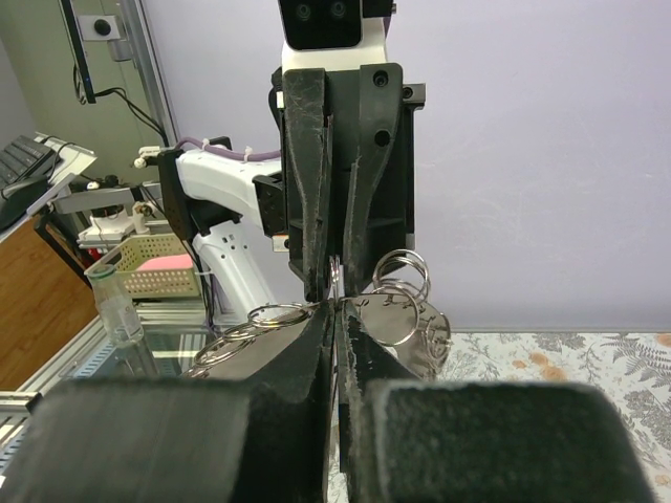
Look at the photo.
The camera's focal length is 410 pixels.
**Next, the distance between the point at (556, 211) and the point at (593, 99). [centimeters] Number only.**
19.0

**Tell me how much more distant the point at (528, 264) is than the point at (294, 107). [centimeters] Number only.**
58.6

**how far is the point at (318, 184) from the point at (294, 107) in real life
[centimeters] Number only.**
4.9

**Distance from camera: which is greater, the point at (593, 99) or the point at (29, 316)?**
point at (29, 316)

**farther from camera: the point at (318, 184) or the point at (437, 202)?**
point at (437, 202)

